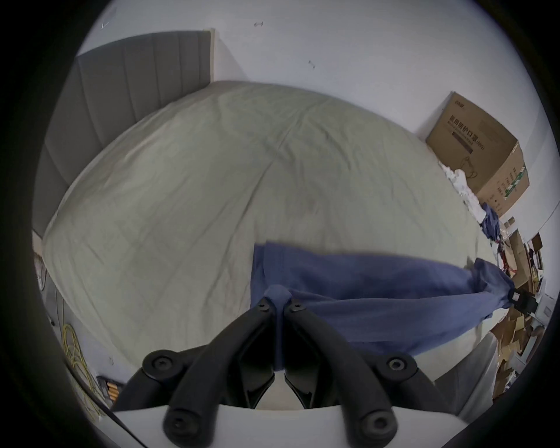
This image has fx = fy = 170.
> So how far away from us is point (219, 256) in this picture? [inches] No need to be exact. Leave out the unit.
7
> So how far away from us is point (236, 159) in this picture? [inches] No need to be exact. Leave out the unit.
11
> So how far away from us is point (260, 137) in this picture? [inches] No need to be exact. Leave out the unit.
13
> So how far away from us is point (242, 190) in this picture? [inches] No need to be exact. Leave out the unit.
9
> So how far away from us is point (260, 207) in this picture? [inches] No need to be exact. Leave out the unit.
9
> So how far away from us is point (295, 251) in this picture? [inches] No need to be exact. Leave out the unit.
8
